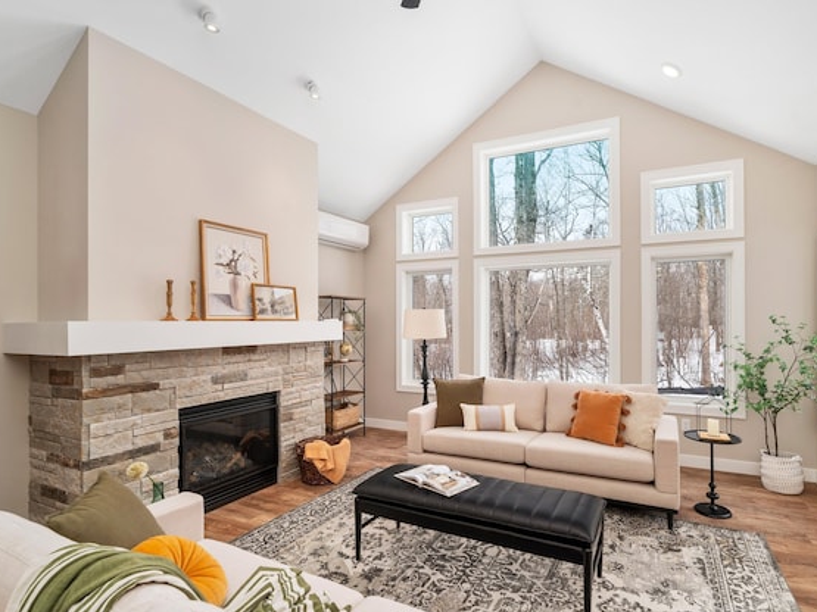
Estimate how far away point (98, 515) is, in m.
1.46
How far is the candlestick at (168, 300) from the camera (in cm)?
313.5
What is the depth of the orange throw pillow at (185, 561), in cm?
141.3
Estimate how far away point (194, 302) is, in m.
3.29
